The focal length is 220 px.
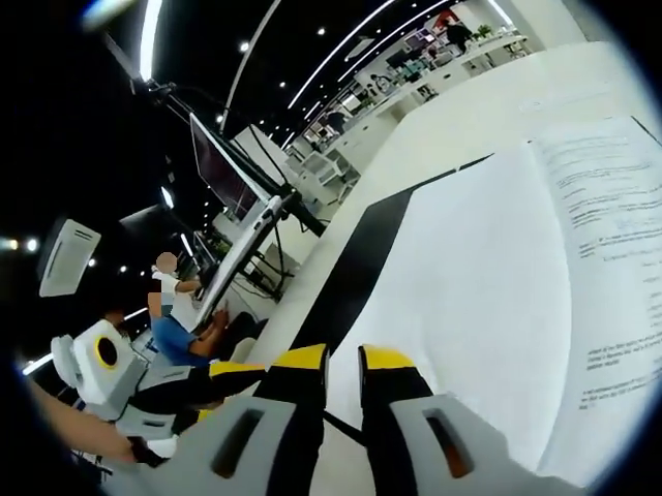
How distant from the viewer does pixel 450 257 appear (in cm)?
17.2

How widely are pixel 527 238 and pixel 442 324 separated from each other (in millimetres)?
91

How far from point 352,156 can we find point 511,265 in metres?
2.67

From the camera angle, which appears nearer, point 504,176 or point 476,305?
point 476,305

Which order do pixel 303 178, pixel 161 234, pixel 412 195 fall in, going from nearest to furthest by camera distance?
pixel 412 195 → pixel 161 234 → pixel 303 178

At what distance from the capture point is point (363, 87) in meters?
4.52

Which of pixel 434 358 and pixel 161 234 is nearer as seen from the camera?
pixel 434 358

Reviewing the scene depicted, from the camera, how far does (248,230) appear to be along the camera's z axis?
0.37 meters

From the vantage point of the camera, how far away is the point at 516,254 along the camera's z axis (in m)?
0.12

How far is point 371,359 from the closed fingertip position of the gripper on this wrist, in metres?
0.03

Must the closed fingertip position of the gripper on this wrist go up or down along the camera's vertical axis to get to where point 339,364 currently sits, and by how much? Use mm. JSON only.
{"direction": "down", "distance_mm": 43}

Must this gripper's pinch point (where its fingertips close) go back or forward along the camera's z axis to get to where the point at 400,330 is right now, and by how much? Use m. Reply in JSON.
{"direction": "forward", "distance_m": 0.039}

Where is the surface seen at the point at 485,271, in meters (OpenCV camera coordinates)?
(0.106, 0.013, 0.134)

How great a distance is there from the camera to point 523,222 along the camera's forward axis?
0.403ft

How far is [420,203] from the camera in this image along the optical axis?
0.885 ft

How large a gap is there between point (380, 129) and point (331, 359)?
2.46m

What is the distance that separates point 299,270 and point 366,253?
206 millimetres

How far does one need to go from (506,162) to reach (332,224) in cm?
37.6

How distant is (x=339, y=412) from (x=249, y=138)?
16.037 ft

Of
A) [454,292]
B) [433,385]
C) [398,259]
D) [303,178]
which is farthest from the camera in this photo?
[303,178]

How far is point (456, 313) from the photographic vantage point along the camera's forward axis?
0.13 metres

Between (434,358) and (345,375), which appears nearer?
(434,358)

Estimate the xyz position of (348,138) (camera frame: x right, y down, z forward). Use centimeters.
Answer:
(10.2, -141.3, 244.4)

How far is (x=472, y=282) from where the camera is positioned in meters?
0.14

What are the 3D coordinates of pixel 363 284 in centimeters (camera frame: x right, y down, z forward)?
(2.7, 3.7, 25.0)

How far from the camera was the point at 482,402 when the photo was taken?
0.254 feet

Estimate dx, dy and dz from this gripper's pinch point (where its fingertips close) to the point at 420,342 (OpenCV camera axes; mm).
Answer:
(55, 3, 16)
